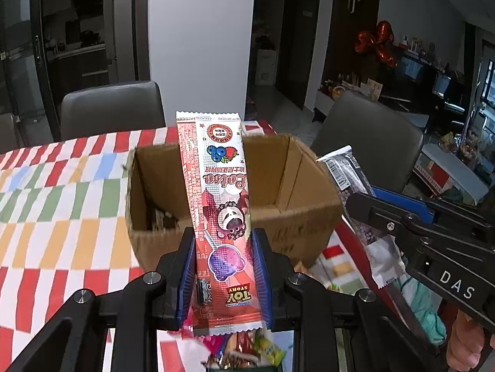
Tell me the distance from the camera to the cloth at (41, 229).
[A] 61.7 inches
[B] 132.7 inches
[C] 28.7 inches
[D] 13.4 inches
D
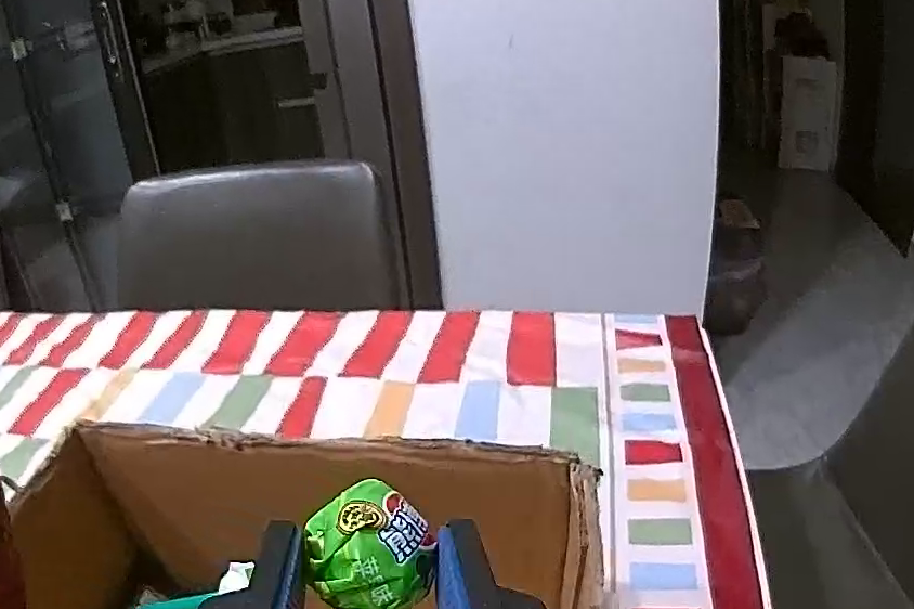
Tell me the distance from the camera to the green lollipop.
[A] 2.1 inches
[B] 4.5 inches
B
